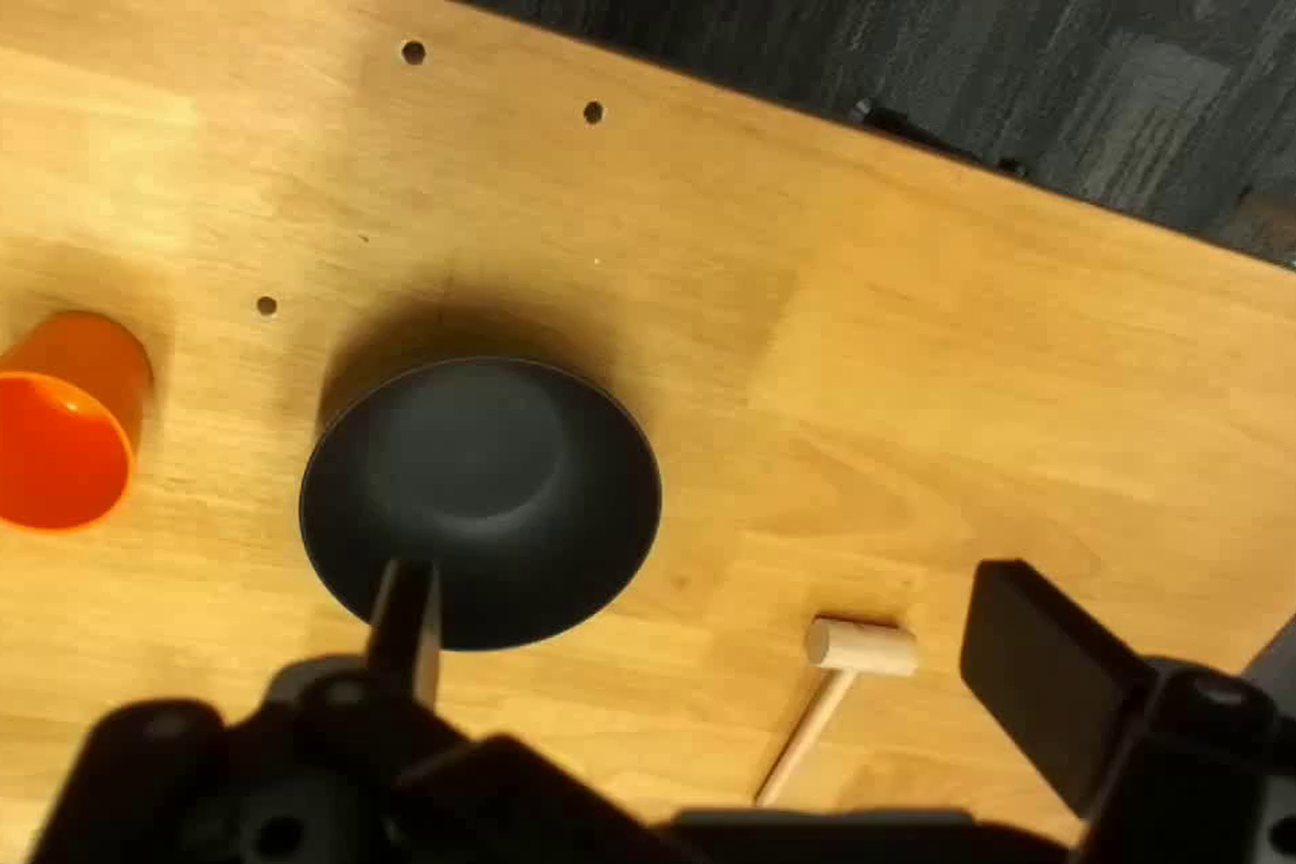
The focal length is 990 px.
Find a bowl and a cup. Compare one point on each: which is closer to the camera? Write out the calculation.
Bowl: pixel (485, 493), depth: about 52.1 cm
Cup: pixel (43, 431), depth: about 45.2 cm
Depths: 45.2 < 52.1
Closer to the camera: cup
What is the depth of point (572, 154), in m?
0.44
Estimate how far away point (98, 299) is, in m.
0.45
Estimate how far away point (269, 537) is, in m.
0.54
